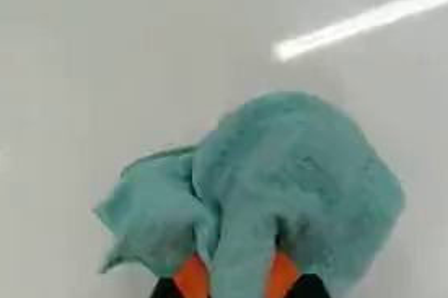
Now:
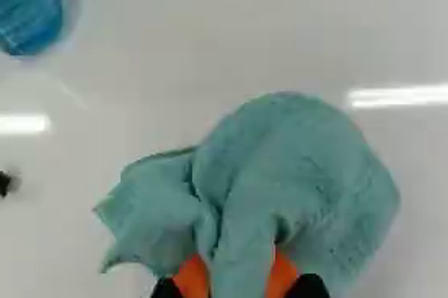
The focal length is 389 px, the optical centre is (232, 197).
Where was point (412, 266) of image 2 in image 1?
[140, 92]
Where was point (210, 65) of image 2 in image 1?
out of view
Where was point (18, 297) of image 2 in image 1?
out of view
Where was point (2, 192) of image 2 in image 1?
out of view
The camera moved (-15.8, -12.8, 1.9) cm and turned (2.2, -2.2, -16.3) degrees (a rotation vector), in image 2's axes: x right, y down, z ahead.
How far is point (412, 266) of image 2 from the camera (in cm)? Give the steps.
In image 1: (140, 92)
Lens distortion: small
Corrected for the turn = (140, 92) rotated by (-2.2, 2.2, 16.3) degrees = (187, 89)
Parallax in x = 187 - 412 = -225 px
Pixels from centre = 187 - 232 = -45 px
Depth = (focal length * move right - pixels from centre * move ahead) / parallax = (389 * (-15.8) - (-45) * 1.9) / (-225) = (-6146.2 - (-85.5)) / (-225) = -6060.7 / (-225) = 26.9 cm
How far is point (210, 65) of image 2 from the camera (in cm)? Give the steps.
In image 1: out of view, so can't triangulate
Depth ≈ 29.5 cm
